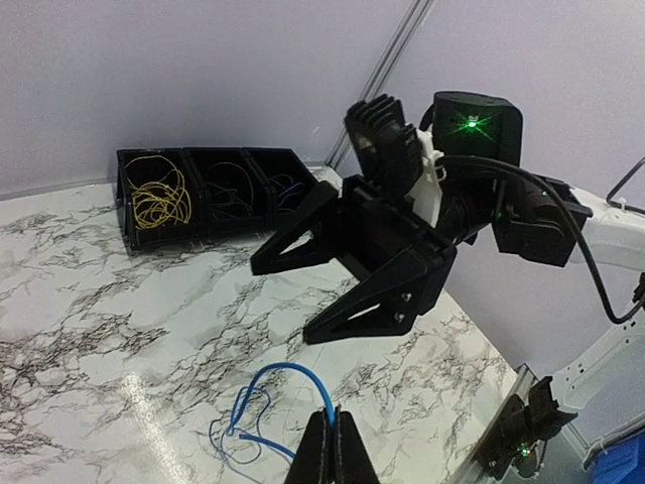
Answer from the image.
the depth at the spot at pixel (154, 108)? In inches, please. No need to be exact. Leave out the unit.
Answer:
20
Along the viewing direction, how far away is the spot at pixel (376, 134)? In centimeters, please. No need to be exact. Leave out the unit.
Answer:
16
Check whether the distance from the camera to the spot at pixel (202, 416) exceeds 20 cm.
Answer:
Yes
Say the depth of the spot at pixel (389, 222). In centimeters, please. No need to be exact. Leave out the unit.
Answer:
21
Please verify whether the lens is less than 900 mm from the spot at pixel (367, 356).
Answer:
Yes
